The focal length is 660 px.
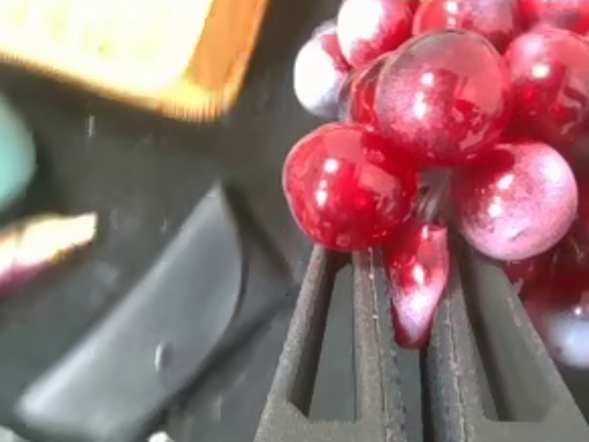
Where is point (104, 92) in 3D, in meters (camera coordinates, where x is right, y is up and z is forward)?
(-0.116, 0.079, 0.416)

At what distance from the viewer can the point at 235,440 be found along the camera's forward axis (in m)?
0.372

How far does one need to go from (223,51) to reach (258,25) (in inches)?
1.46

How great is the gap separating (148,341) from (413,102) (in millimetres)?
285

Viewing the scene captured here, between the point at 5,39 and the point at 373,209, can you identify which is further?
the point at 5,39

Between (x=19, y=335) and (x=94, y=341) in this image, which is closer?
(x=94, y=341)

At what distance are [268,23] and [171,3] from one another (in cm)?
6.0

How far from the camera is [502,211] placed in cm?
10.5

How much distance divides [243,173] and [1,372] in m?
0.199

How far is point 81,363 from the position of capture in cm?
36.5

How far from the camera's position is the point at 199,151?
0.394 metres

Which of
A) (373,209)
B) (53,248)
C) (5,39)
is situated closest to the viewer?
(373,209)

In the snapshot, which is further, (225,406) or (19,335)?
(19,335)

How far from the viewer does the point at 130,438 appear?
0.382 meters

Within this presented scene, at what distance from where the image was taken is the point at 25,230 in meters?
0.398

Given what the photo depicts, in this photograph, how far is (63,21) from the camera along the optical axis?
420 millimetres

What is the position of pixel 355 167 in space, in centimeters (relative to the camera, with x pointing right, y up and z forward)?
(1.0, 0.9, 10.6)

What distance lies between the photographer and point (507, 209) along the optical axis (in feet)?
0.345

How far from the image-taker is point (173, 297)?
1.164 feet

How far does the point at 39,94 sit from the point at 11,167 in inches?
2.17

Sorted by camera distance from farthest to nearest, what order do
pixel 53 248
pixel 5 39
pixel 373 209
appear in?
1. pixel 53 248
2. pixel 5 39
3. pixel 373 209

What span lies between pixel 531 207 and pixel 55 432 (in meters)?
0.374

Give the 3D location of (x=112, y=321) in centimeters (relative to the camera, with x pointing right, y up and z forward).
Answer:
(-9.8, -5.4, 36.2)
